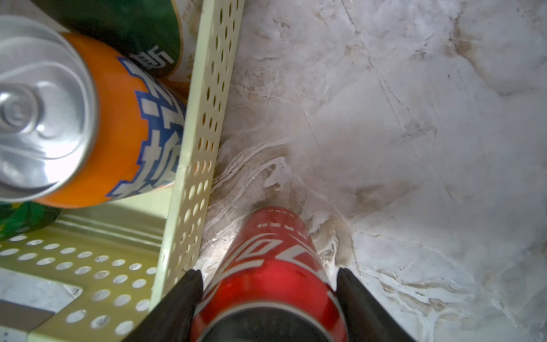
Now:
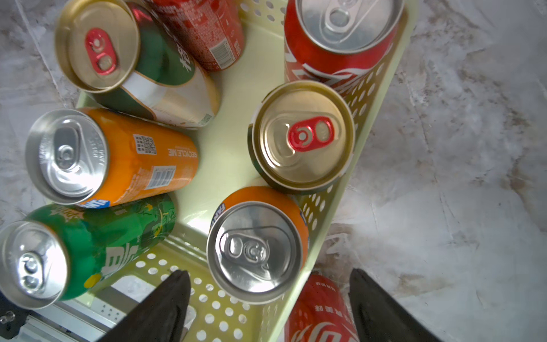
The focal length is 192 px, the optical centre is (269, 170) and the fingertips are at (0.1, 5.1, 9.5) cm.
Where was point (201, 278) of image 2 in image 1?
[110, 254]
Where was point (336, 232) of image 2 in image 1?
[271, 158]
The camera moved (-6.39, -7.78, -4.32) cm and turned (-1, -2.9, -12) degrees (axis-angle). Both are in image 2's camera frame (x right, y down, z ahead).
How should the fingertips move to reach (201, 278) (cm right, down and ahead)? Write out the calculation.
Same point in image 1: (110, 254)
Lens distortion: small
With the camera's turn undone = (110, 254) rotated by (1, 2.9, 12) degrees = (114, 215)
Disparity in x = 114 - 201 = -87 px
Pixels from centre = 114 - 269 = -155 px
Depth = (focal length × move right - pixels from centre × move ahead) / disparity = (192 × (-6.39) - (-155) × (-4.32)) / (-87) = (-1226.88 - 669.6) / (-87) = -1896.48 / (-87) = 21.8 cm
Right of the camera ≈ -7.7 cm
Down from the camera ≈ 11.4 cm
From the fingertips = (right, down, depth) - fingertips = (-7.7, 11.4, 21.8) - (0.1, 5.1, 9.5) = (-7.8, 6.3, 12.3) cm
Between the fingers? no
